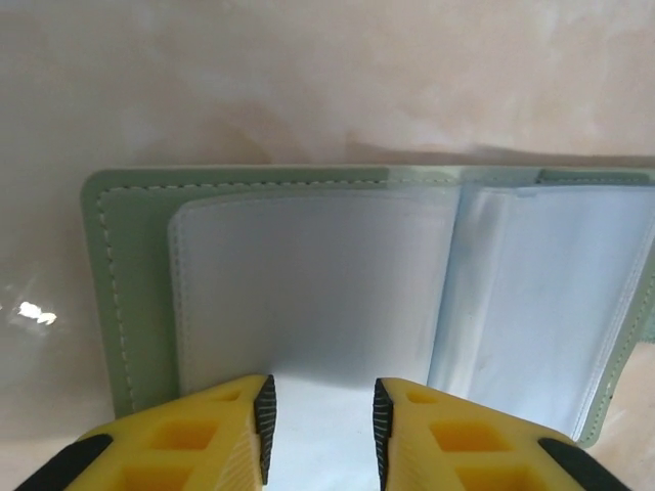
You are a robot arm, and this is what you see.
Along the camera's viewing axis, pixel [177, 210] is 7.7 centimetres out.
Pixel [473, 342] appears at a camera distance of 11.3 centimetres.
Pixel [249, 471] appears at a camera distance of 7.3 centimetres.
From the viewpoint of this photo, pixel [340, 415] is 10.9 centimetres away.
From the look of it, pixel [182, 176] is 7.5 centimetres from the camera.
